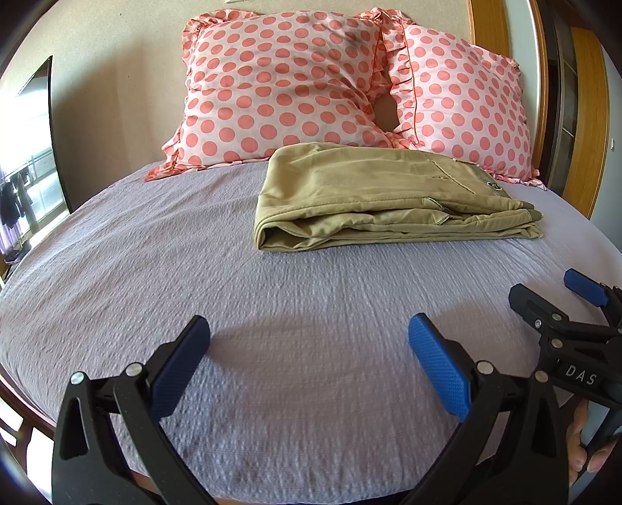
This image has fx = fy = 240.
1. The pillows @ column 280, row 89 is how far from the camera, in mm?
That's 360 mm.
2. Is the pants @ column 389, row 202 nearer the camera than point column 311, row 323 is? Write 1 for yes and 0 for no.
0
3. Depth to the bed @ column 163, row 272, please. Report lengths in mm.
Somewhere near 154 mm.
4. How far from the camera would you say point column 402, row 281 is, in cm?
That's 14.5 cm.
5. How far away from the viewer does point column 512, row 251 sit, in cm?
Close to 17.0 cm.
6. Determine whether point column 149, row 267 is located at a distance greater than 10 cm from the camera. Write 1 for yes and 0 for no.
1
